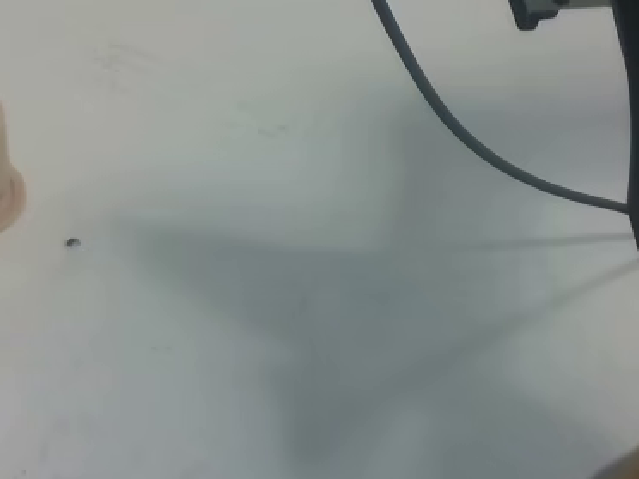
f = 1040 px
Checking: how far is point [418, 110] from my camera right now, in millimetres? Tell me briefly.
Relative to the camera, point [418, 110] sits at a depth of 601mm.
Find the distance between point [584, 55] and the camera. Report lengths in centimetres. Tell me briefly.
The z-distance from the camera to point [584, 55] is 68cm.
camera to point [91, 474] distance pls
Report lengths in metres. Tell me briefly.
In this image, the depth of point [91, 474] is roughly 0.39m.
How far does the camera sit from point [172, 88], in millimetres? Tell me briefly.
Measured from the camera, point [172, 88] is 593mm away.
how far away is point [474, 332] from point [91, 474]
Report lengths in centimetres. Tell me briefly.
The direct distance between point [91, 474] and point [474, 332] works out to 18cm.
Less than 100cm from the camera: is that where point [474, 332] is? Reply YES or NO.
YES.
